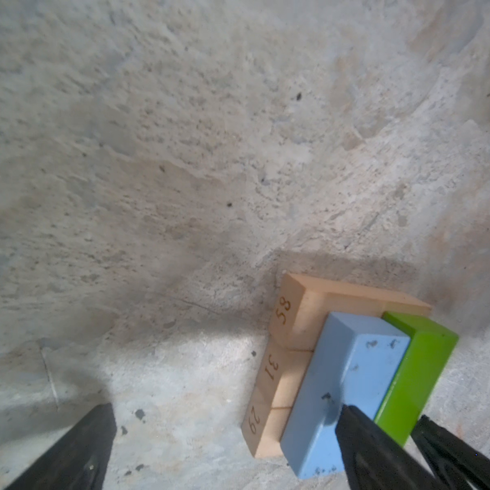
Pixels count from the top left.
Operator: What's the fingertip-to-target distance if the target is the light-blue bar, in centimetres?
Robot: The Euclidean distance from the gripper fingertips to the light-blue bar is 4.4 cm.
